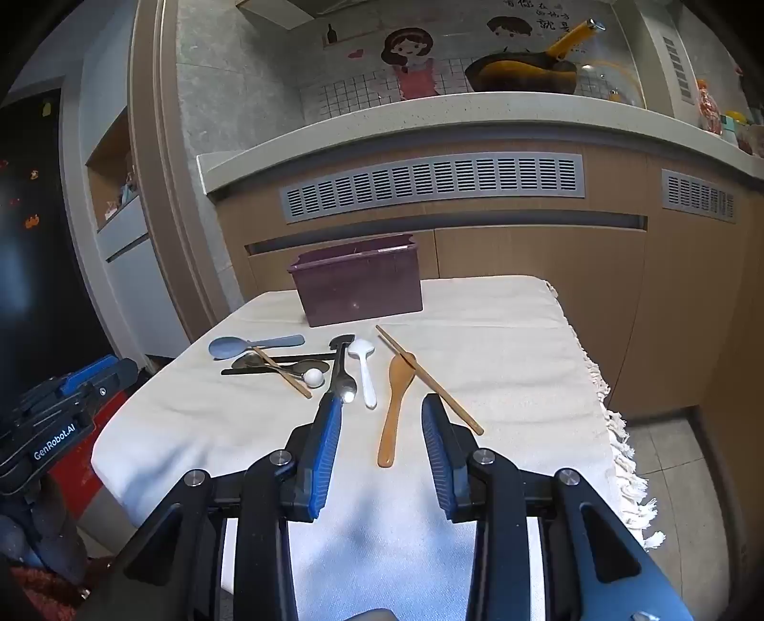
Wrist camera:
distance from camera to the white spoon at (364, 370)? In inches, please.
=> Roughly 12.9 inches
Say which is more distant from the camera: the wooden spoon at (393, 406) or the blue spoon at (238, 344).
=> The blue spoon
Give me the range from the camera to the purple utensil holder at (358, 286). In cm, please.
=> Roughly 42.1 centimeters
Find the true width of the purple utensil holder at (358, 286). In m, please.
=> Roughly 0.182 meters
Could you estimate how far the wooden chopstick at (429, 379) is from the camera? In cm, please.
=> Roughly 29.0 centimeters
